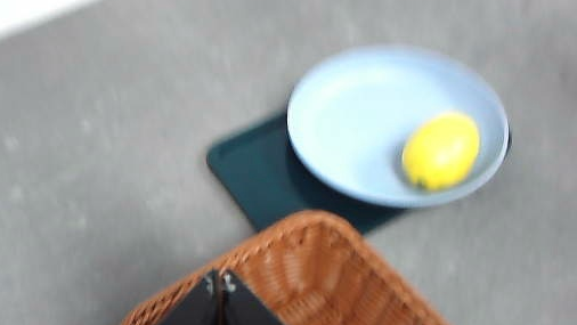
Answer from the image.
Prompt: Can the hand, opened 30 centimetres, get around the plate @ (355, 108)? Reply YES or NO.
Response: YES

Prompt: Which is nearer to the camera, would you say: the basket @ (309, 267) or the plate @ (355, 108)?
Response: basket

